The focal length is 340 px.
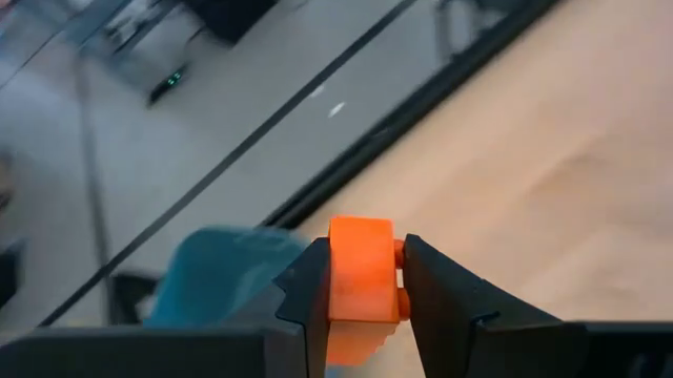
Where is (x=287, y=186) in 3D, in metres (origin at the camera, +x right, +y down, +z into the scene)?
(-0.225, -0.028, 1.490)

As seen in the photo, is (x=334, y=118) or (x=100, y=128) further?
(x=100, y=128)

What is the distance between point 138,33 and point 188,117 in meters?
0.811

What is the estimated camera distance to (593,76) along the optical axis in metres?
0.270

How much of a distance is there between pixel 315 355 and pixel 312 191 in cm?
25.2

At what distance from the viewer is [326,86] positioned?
1.639 meters

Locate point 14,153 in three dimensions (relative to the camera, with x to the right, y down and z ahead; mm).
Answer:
(-2833, -339, 2937)

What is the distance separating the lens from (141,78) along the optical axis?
2.350m

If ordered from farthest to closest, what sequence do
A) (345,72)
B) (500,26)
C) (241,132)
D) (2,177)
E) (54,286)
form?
(2,177) → (54,286) → (241,132) → (345,72) → (500,26)

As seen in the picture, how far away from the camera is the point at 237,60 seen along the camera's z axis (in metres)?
2.066

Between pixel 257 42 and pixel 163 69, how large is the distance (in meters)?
0.810

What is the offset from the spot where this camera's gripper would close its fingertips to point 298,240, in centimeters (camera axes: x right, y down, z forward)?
(-3.8, 1.4, 12.3)

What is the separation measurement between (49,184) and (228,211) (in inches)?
70.95

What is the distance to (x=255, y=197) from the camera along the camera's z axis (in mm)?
1542

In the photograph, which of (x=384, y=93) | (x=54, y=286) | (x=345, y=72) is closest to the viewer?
(x=384, y=93)

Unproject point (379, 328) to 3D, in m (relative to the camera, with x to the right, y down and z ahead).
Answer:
(0.011, 0.037, 0.092)

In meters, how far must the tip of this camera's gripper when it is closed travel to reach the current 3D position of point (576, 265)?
0.190

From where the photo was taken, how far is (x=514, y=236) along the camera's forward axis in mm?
247

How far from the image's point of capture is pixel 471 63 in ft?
0.998

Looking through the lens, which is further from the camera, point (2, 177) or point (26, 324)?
point (2, 177)

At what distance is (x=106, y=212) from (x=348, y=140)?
155.9 cm

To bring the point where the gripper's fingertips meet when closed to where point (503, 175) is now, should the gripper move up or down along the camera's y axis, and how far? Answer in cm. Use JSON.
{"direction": "up", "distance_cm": 3.2}

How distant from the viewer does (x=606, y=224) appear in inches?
8.93

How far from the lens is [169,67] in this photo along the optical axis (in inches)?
93.23

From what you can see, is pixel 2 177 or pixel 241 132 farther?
pixel 2 177

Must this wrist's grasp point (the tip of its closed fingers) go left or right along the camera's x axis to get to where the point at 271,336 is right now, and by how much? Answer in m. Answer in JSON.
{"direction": "left", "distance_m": 0.018}

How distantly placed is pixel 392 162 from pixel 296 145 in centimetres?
129.2
